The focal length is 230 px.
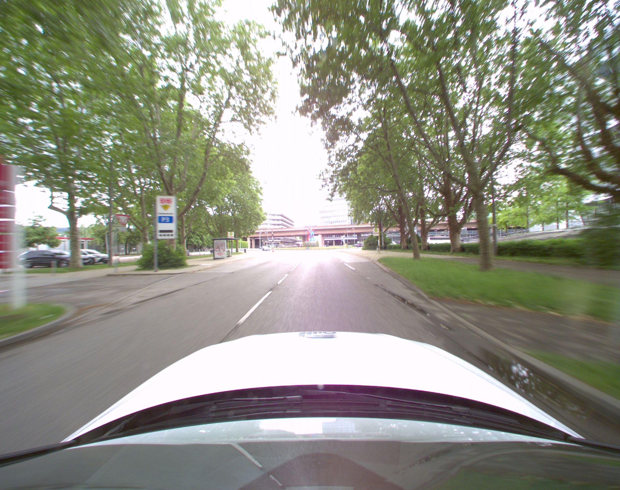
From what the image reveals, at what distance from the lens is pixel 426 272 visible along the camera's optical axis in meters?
8.97

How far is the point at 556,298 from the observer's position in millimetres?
5285

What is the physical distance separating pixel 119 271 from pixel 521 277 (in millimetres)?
22024

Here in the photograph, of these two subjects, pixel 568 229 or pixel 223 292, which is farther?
pixel 568 229

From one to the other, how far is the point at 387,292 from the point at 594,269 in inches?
422

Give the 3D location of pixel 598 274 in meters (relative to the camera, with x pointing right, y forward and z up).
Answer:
(11.49, 9.38, -1.21)

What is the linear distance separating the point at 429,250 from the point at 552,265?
61.3ft

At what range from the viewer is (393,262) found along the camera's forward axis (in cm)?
1360

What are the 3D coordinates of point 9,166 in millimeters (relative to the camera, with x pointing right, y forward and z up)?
(-7767, 5910, 1942)

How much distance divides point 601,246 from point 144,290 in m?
20.6

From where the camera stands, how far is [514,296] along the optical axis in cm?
574

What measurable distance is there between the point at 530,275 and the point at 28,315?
14457 mm

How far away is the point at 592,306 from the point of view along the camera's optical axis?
190 inches

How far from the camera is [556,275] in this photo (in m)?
8.59

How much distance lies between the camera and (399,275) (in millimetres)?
9956

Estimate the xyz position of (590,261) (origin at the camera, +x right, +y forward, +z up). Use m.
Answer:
(13.72, 11.54, -0.88)

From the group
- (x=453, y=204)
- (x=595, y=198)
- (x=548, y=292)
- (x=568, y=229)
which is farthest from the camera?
(x=453, y=204)

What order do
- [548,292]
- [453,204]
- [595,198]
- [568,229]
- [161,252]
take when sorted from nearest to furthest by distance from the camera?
[548,292] → [595,198] → [568,229] → [161,252] → [453,204]

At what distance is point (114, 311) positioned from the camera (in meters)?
6.25

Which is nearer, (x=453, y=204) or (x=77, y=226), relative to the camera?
(x=77, y=226)

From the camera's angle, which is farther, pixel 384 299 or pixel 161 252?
pixel 161 252

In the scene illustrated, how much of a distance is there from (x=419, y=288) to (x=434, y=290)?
676 millimetres

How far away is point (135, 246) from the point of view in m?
54.4
